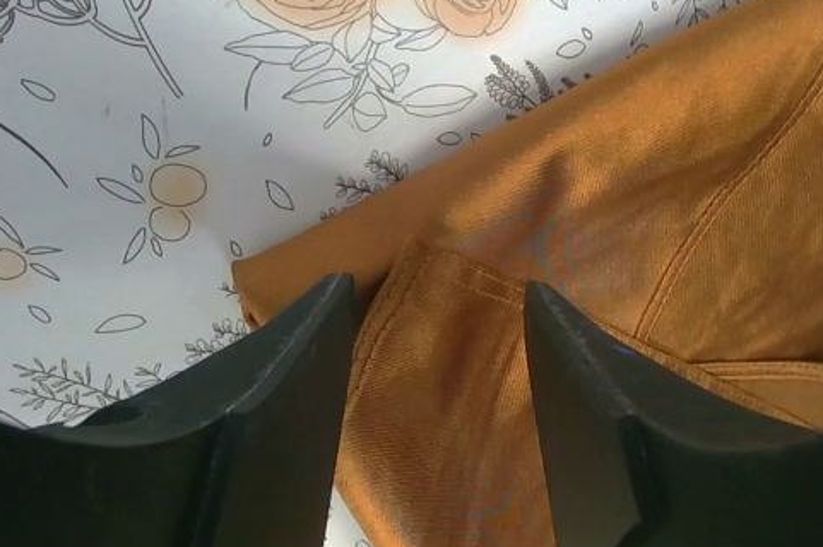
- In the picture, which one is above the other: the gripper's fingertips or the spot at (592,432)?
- The gripper's fingertips
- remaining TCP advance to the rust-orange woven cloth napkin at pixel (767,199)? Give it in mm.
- Approx. 67 millimetres
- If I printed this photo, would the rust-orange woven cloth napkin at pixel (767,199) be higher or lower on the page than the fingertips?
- Higher
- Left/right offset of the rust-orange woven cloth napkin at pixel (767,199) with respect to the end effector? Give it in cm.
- 11.1 centimetres right
